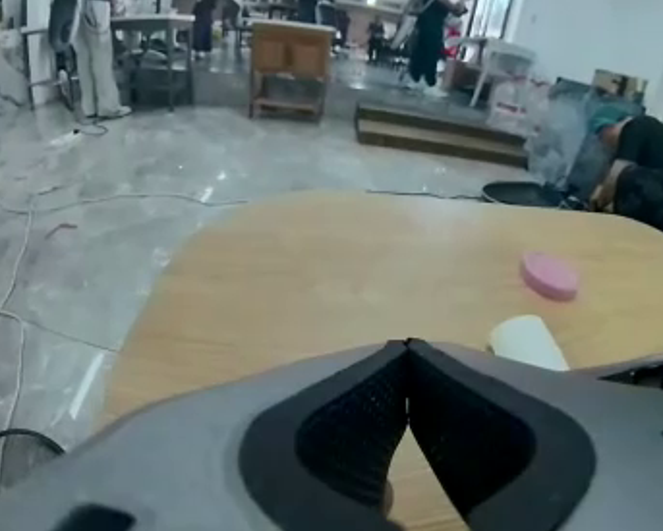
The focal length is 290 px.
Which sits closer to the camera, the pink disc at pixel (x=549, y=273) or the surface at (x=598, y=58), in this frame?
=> The pink disc at pixel (x=549, y=273).
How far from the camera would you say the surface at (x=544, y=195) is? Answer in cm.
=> 130.0 cm.
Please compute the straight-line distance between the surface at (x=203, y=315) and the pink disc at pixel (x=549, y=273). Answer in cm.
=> 37.6 cm.
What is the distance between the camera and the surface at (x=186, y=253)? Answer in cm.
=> 31.6 cm.
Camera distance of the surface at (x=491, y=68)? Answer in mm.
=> 2145 mm.
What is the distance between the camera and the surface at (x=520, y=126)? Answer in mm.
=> 2015 mm.
